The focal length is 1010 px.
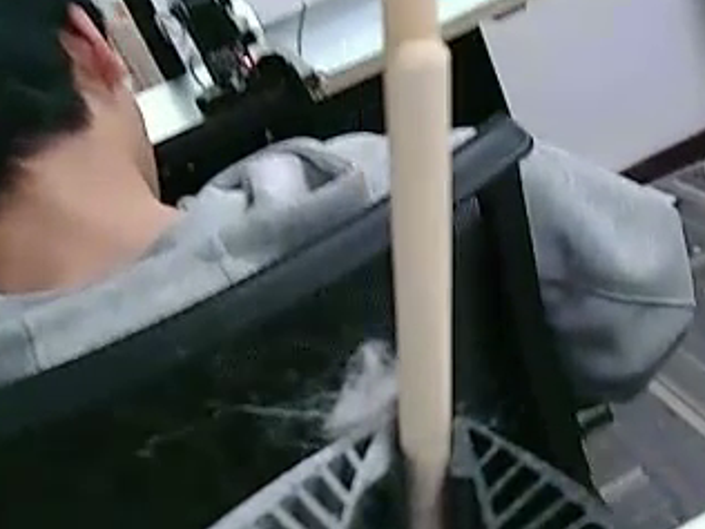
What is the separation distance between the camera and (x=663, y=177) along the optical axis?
237.5 centimetres

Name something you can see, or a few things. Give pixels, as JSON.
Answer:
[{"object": "wooden chopstick", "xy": [409, 119]}]

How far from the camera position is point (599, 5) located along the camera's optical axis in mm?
2211

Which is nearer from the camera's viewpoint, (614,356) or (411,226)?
(411,226)

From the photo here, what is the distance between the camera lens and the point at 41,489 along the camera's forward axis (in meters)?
0.58

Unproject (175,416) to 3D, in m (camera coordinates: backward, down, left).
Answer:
(-0.563, 0.082, 0.095)

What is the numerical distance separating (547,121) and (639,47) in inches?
10.69

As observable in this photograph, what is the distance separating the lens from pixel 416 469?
12.8 cm

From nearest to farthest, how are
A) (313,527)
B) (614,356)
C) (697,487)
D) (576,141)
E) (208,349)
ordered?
(313,527) < (208,349) < (614,356) < (697,487) < (576,141)

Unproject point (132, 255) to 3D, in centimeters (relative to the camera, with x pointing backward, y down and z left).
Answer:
(-63.7, -0.6, 13.3)

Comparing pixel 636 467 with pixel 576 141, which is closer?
pixel 636 467

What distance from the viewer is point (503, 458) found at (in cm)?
12.3

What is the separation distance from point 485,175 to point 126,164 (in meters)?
0.24

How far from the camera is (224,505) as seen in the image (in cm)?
60.7

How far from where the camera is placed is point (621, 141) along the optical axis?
2.35m

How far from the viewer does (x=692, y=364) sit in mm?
1721

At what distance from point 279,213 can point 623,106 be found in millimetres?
1876

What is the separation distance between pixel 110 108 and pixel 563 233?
1.018 feet
